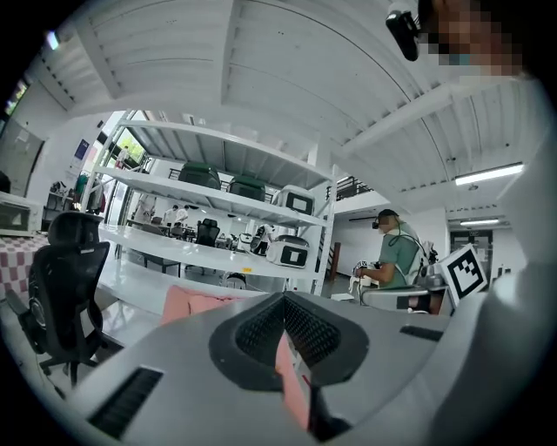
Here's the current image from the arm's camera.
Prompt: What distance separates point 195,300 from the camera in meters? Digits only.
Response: 0.574

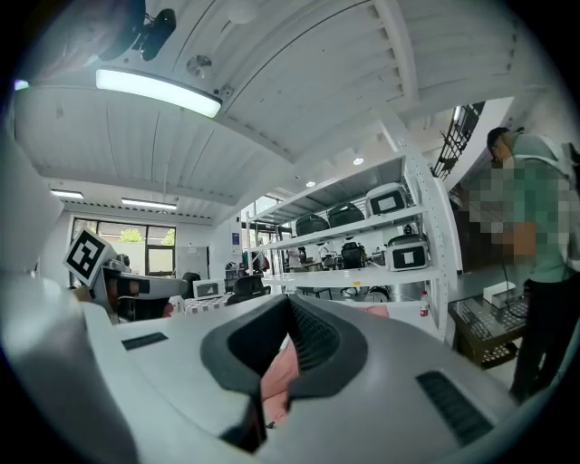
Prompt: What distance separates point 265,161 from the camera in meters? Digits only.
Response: 2.098

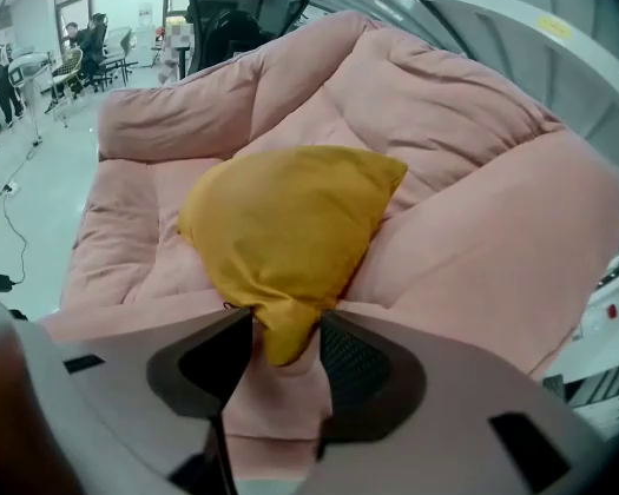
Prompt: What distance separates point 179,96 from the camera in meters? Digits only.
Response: 0.241

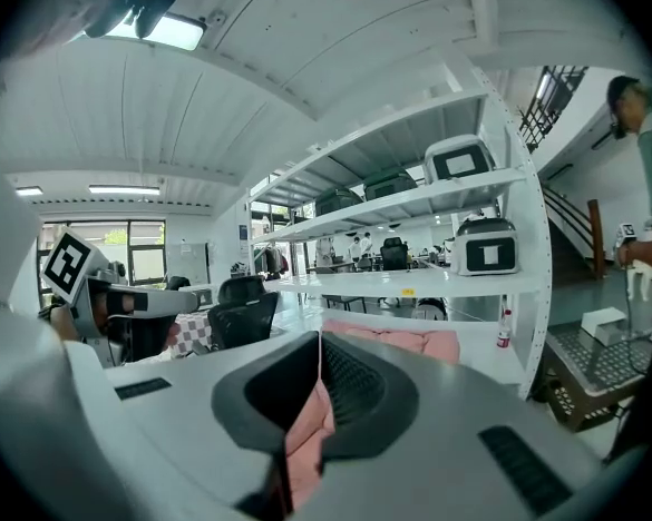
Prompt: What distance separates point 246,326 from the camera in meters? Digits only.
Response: 0.999

